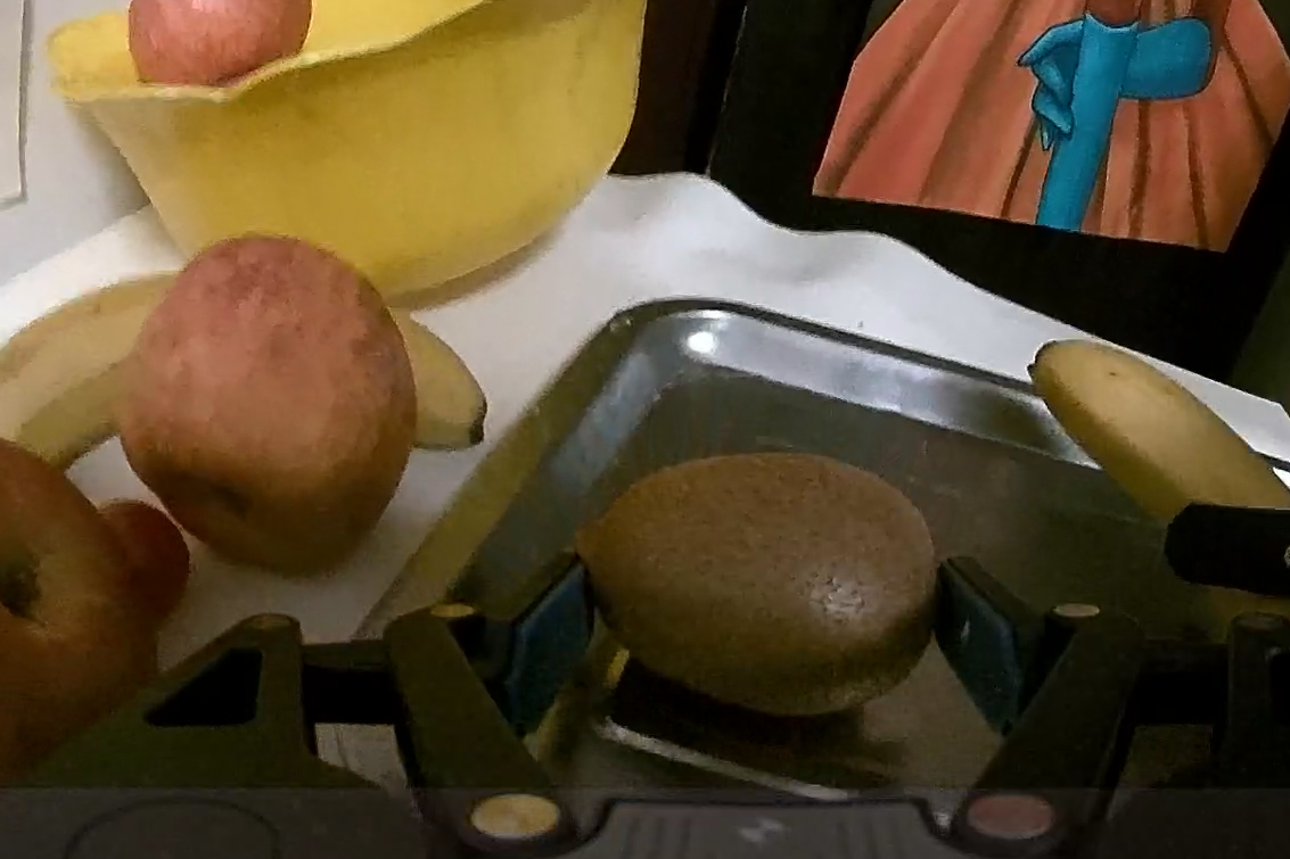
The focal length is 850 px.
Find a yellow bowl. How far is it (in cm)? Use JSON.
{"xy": [455, 99], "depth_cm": 18.1}
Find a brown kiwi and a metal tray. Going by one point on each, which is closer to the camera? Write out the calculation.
Brown kiwi: pixel (778, 581), depth ≈ 13.4 cm
Metal tray: pixel (676, 381), depth ≈ 25.4 cm
Comparison: 13.4 < 25.4
Closer to the camera: brown kiwi
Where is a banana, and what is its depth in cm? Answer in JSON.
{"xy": [50, 391], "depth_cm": 14.4}
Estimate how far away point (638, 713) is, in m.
0.152
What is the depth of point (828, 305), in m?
0.320
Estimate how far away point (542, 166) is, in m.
0.222
